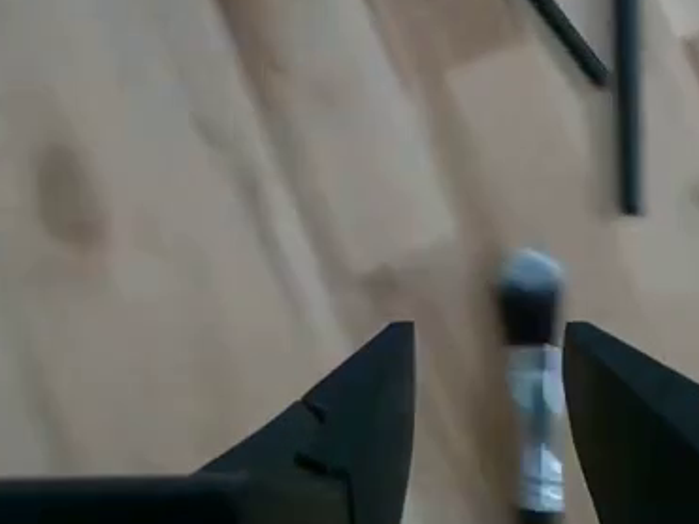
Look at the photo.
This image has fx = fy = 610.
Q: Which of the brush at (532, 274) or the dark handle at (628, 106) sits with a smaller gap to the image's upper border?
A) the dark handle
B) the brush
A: A) the dark handle
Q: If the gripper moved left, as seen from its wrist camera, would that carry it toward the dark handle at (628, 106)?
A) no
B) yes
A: A) no
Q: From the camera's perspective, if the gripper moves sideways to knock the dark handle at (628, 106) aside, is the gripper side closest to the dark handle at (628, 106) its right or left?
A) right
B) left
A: A) right
